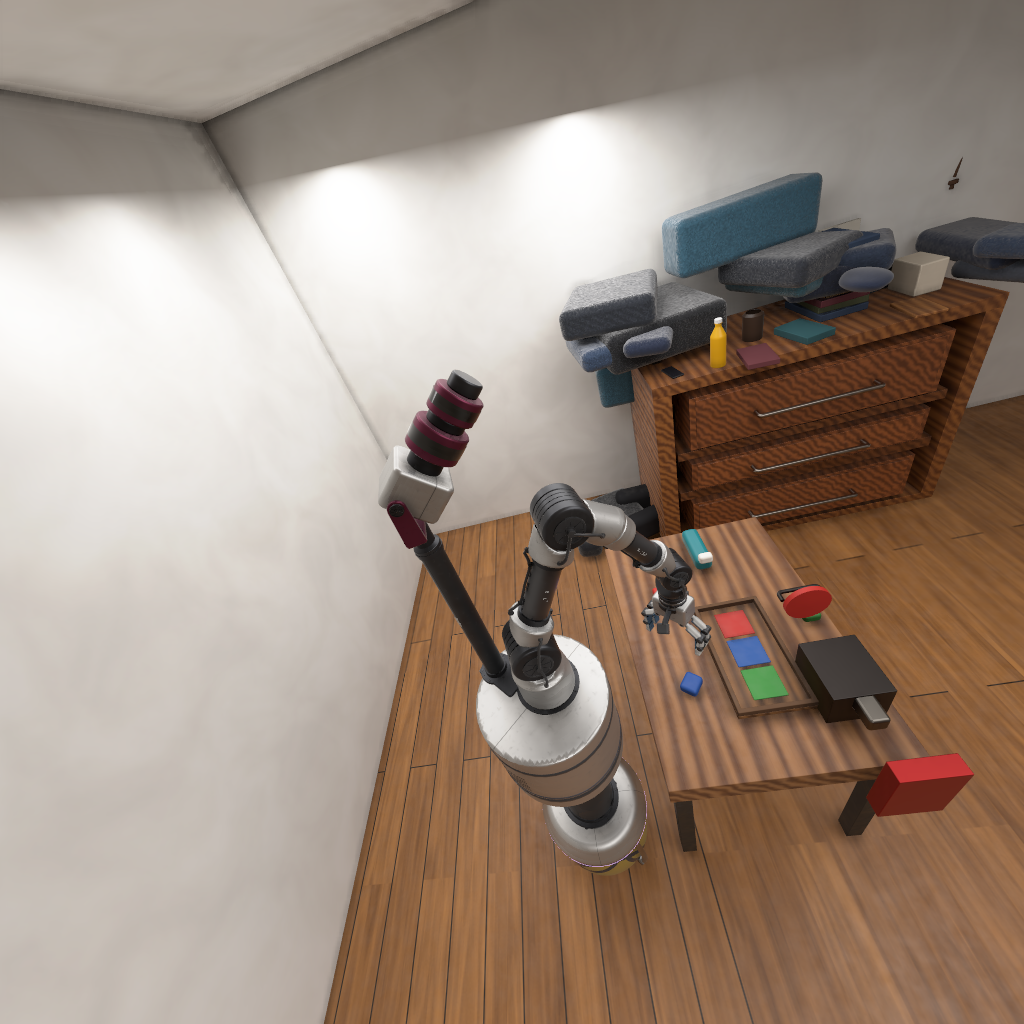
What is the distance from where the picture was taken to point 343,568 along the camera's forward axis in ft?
7.553

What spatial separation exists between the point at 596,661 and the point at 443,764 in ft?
4.741

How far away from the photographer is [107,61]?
1274 mm

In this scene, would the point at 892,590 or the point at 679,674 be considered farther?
the point at 892,590

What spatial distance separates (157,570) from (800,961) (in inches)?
91.73

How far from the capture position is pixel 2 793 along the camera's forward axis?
90.6 centimetres

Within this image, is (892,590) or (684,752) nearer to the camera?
(684,752)

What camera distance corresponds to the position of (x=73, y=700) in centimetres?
105.7

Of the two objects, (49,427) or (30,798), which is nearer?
(30,798)

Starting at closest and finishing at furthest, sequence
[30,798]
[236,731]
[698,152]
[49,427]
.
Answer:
[30,798] < [49,427] < [236,731] < [698,152]

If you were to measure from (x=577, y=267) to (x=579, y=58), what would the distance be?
81.4cm

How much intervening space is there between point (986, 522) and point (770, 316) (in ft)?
5.149

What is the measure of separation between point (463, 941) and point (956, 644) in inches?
93.04

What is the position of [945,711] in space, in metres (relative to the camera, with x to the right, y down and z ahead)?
(1.719, 0.791, 1.710)

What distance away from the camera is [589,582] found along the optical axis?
2.731 m

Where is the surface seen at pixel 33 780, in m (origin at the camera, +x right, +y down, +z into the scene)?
(-1.061, 0.595, 0.956)

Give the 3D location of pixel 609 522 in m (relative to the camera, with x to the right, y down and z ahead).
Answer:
(0.181, 0.019, 0.798)

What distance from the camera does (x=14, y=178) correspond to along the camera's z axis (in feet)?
3.930

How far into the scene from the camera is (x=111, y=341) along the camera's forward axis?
4.457ft

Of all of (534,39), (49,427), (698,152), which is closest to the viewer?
(49,427)

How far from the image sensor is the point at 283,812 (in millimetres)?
1575

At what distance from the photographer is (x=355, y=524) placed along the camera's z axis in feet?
8.281

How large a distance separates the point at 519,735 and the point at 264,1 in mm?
2171
